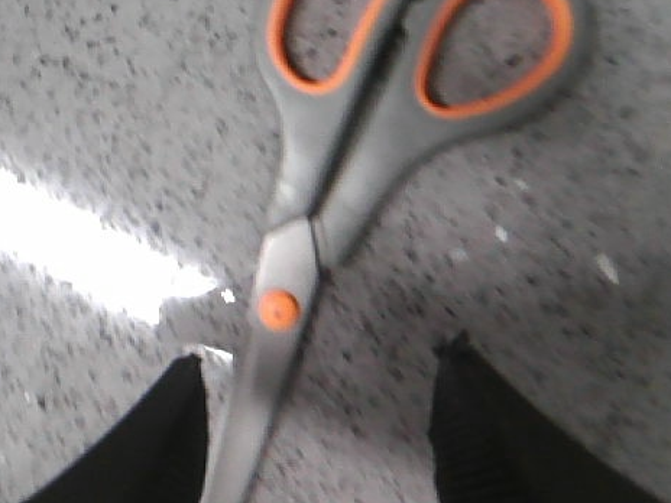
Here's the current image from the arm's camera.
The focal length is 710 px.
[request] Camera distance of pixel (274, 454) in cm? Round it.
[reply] 19 cm, roughly.
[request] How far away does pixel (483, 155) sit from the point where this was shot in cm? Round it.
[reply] 19 cm, roughly.
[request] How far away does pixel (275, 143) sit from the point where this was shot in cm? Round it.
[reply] Depth: 19 cm.
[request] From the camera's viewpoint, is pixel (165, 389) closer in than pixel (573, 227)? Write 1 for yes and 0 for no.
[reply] 1
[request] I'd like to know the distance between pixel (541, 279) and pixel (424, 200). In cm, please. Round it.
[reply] Just about 4 cm.
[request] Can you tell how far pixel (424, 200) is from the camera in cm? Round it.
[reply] Maybe 19 cm.
